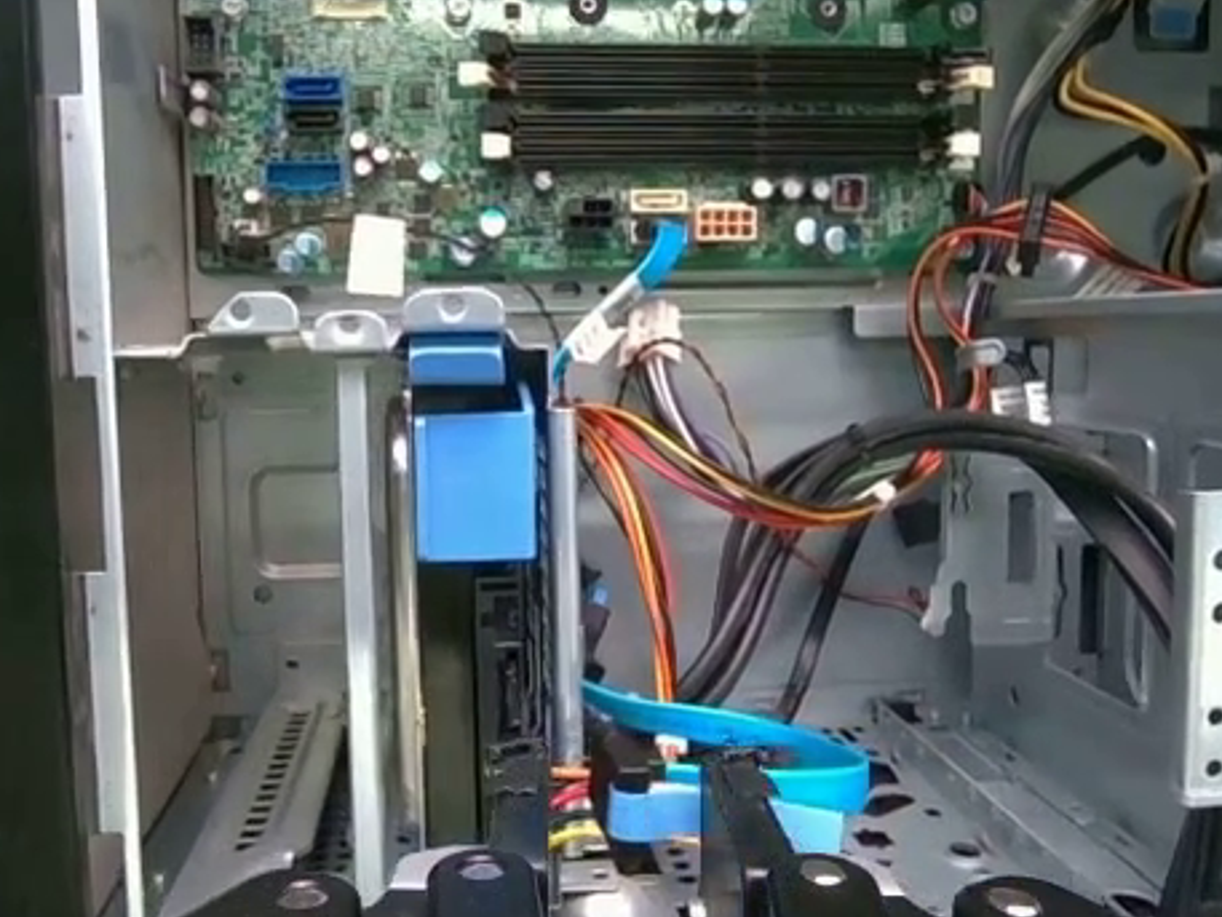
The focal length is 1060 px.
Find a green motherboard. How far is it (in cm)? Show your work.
Position in the image: (504, 9)
Opposite edges: (185, 21), (980, 21)
Apparent size = 980 - 185 = 795 px
Real size: about 24.3 cm
Depth = focal length * real size / apparent size = 1060 * 24.3 / 795 = 32.4 cm
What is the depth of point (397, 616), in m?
0.197
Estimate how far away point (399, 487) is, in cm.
19.6
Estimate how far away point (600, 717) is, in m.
0.248
